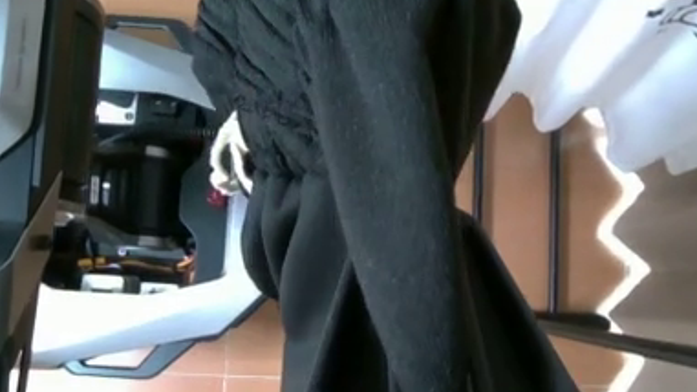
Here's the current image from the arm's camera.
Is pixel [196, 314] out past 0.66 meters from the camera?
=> yes
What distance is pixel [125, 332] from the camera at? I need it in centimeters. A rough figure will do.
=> 92
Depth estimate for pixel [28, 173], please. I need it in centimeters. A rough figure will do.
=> 35
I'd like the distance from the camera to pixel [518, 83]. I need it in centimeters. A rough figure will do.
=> 83
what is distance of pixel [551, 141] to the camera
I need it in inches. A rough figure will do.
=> 49
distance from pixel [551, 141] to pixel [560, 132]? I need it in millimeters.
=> 28
